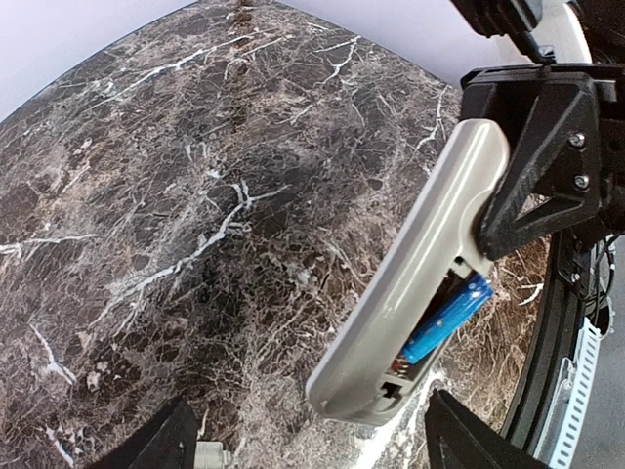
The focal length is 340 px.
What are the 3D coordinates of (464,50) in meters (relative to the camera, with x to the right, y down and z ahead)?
(0.277, -0.320, 0.473)

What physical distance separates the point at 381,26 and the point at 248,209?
1.555 ft

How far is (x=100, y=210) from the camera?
28.7cm

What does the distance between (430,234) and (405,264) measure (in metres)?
0.01

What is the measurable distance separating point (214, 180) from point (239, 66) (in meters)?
0.20

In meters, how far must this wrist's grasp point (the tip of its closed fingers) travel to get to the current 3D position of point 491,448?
0.05

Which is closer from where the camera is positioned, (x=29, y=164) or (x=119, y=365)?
(x=119, y=365)

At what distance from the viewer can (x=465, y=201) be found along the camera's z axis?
0.355 ft

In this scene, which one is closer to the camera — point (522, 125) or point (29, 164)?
point (522, 125)

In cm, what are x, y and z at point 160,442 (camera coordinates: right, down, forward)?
(-3.6, 5.2, 6.8)

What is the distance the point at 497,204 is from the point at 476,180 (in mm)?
12

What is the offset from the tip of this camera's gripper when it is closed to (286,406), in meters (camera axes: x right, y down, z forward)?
(-0.016, 0.079, 0.145)

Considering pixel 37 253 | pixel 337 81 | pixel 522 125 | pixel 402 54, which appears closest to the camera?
pixel 522 125

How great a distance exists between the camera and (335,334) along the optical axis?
271 millimetres

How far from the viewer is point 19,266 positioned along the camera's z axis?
24.4 cm

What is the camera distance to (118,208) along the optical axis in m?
0.29

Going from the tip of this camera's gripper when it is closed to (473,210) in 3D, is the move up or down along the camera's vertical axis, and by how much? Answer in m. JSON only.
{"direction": "up", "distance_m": 0.063}

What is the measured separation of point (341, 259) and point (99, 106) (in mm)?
349

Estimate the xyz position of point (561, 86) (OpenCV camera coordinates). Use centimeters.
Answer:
(10.5, -6.1, 9.9)

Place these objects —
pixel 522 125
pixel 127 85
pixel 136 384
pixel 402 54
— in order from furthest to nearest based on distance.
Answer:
pixel 402 54
pixel 127 85
pixel 136 384
pixel 522 125

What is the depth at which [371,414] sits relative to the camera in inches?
4.62

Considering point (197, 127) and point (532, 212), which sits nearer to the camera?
point (532, 212)

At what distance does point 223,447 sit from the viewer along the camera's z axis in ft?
0.70

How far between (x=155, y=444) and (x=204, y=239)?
238mm

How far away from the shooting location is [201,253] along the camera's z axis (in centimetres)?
28.6

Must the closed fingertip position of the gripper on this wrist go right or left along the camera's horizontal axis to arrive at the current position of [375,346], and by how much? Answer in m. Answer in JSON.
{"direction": "right", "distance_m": 0.022}

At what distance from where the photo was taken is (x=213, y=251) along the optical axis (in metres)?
0.29
